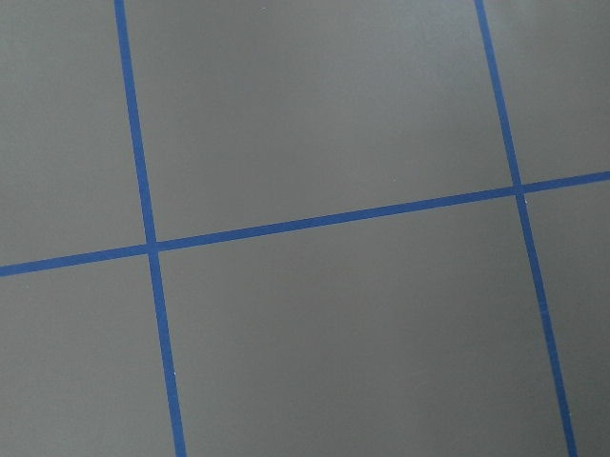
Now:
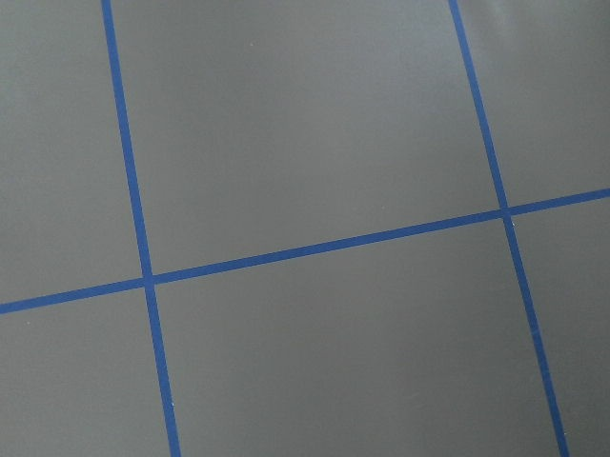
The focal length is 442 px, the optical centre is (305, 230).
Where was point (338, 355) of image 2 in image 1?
[344, 329]
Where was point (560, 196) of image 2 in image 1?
[575, 175]
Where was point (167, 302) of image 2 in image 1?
[171, 269]
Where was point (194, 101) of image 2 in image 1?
[203, 64]
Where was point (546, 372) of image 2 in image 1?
[554, 352]
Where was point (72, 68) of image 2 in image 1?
[77, 25]
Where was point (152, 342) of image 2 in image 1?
[154, 310]
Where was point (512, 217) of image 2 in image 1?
[525, 195]
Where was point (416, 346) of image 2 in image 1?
[423, 321]
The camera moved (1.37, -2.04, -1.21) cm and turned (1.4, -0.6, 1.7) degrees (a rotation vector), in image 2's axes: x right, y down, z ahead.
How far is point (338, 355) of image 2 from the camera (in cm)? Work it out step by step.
In image 1: (344, 329)
Lens distortion: small
Without the rotation = (344, 329) rotated by (-1.4, 0.6, -1.7) degrees = (352, 339)
Parallax in y = 339 - 355 = -16 px
Pixels from centre = 339 - 230 = 109 px
Depth = (focal length * move down - pixels from centre * move ahead) / parallax = (442 * (-2.04) - 109 * (-1.21)) / (-16) = (-901.68 - (-131.89)) / (-16) = -769.79 / (-16) = 48.1 cm
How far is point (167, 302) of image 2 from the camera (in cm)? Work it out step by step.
In image 1: (171, 269)
Lens distortion: small
Without the rotation = (171, 269) rotated by (-1.4, 0.6, -1.7) degrees = (177, 284)
Parallax in y = 284 - 302 = -18 px
Pixels from centre = 284 - 230 = 54 px
Depth = (focal length * move down - pixels from centre * move ahead) / parallax = (442 * (-2.04) - 54 * (-1.21)) / (-18) = (-901.68 - (-65.34)) / (-18) = -836.34 / (-18) = 46.5 cm
